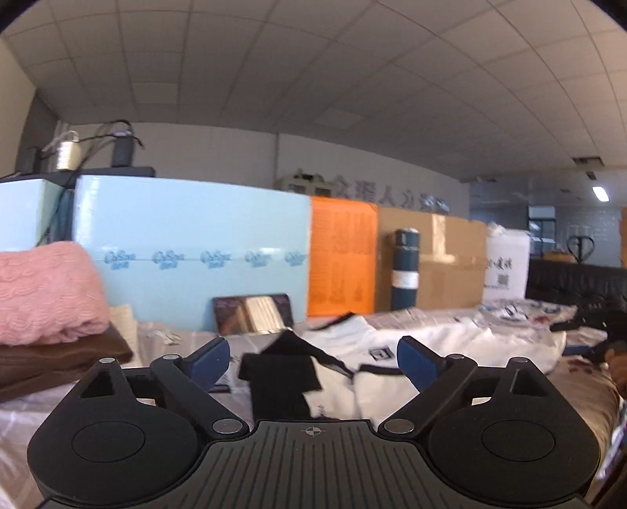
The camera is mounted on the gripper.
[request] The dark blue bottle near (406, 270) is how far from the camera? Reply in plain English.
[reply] Approximately 689 mm.
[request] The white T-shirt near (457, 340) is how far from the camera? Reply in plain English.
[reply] Approximately 454 mm.
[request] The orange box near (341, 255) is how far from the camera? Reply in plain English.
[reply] Approximately 712 mm.
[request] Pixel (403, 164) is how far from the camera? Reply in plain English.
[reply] Approximately 5096 mm.
